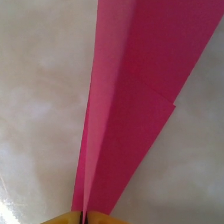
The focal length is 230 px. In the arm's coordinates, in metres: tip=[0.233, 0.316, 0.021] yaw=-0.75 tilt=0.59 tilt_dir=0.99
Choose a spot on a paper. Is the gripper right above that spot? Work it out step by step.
Paper: pixel (143, 91)
Spot straight below the gripper: (87, 216)
Gap right in the picture ≈ 0.027 m
Gap up in the picture ≈ 0.057 m
Picture right, in the arm's axes = (cos(yaw), sin(yaw)) = (cos(-0.75), sin(-0.75)) = (0.732, -0.682)
Picture up, in the arm's axes = (-sin(yaw), cos(yaw)) = (0.682, 0.732)
Move = gap right × picture right + gap up × picture up = 0.027 × (0.732, -0.682) + 0.057 × (0.682, 0.732) = (0.059, 0.023) m
New position = tip + move = (0.233, 0.316) + (0.059, 0.023) = (0.292, 0.339) m
Distance to move = √(0.059² + 0.023²) = 0.063 m
Lined up (within 0.02 m)? 0.063 ≥ 0.02, so no
